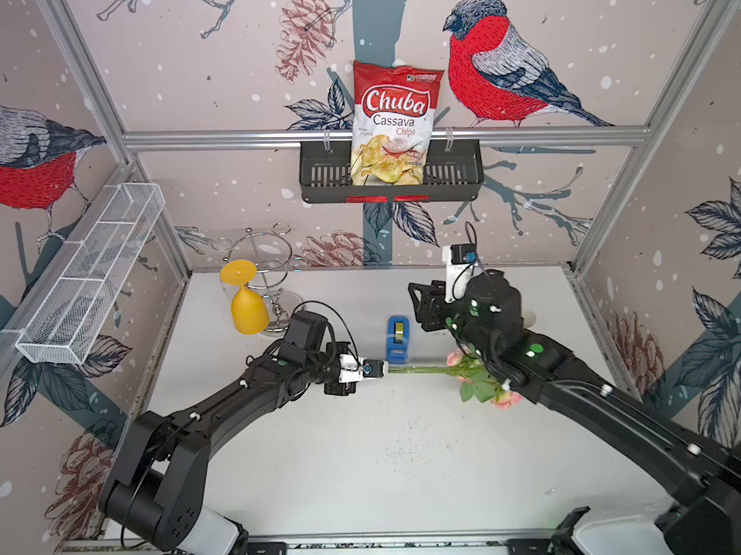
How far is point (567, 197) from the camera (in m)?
1.101
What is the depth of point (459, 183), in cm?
94.9
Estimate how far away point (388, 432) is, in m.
0.914
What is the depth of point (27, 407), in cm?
70.4
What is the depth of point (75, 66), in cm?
80.9
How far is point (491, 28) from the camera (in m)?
0.817
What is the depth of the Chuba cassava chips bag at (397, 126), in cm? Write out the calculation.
Edge pixels: (396, 185), (398, 67)
Physical size ≈ 23.1 cm
Size in pixels = √((398 − 396)² + (185 − 67)²) = 118 px
Focal length ≈ 410 px
Distance = focal length × physical size / size in pixels = 410 × 23.1 / 118 = 80.3 cm
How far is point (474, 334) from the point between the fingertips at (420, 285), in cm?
18.1
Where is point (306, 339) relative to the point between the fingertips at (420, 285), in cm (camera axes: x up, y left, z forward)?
-9.3, 20.0, -6.4
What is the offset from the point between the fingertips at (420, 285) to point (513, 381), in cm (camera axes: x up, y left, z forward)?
-13.4, -9.0, -21.5
